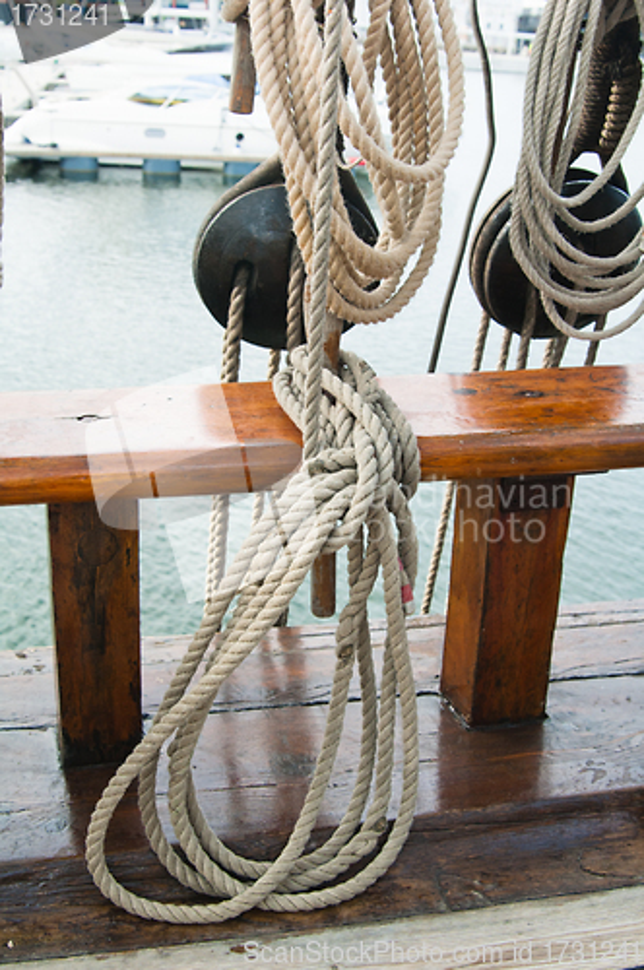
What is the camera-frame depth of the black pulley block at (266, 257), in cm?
122.7
